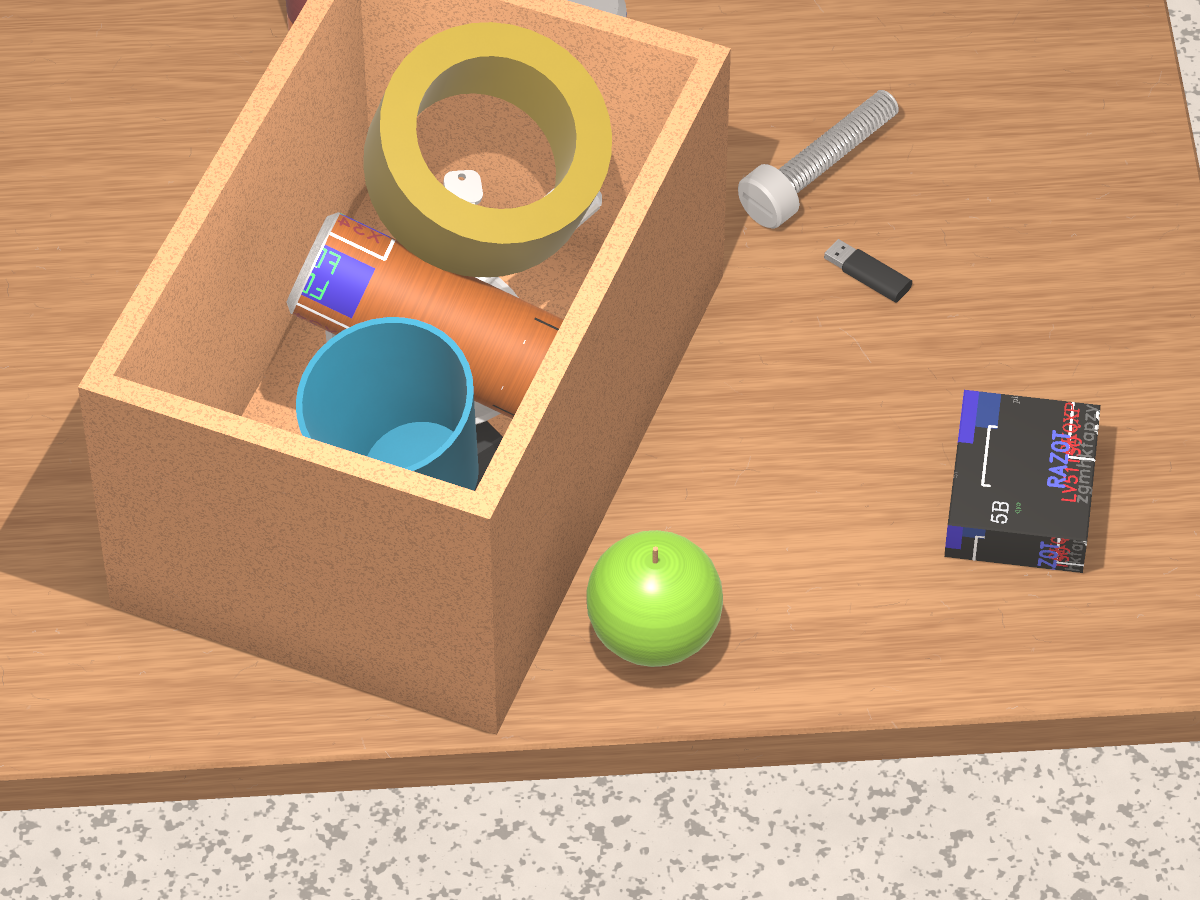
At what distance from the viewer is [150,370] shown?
2.074 metres

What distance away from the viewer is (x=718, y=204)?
2224 mm

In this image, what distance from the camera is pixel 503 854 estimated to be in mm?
2992

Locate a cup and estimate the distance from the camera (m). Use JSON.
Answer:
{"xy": [394, 398], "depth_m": 2.119}

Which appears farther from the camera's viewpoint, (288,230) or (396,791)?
(396,791)

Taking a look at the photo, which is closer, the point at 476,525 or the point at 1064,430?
the point at 476,525

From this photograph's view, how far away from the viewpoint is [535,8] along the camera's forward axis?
216.3cm

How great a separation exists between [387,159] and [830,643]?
31.3cm

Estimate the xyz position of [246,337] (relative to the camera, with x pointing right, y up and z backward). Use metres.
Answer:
(-0.172, 0.055, -2.194)

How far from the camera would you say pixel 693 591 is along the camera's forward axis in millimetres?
2099

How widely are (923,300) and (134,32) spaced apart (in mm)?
448

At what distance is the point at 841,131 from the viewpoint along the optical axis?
231.1cm

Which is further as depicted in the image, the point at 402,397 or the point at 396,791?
the point at 396,791

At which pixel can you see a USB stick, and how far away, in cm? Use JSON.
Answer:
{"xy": [868, 270], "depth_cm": 227.5}

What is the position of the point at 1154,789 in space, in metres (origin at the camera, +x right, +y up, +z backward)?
(0.372, -0.228, -3.023)

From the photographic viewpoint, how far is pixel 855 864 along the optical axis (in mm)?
2987

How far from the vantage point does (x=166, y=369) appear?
6.873ft

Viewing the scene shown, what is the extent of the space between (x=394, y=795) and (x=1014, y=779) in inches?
16.38

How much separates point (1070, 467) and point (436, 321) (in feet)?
1.041
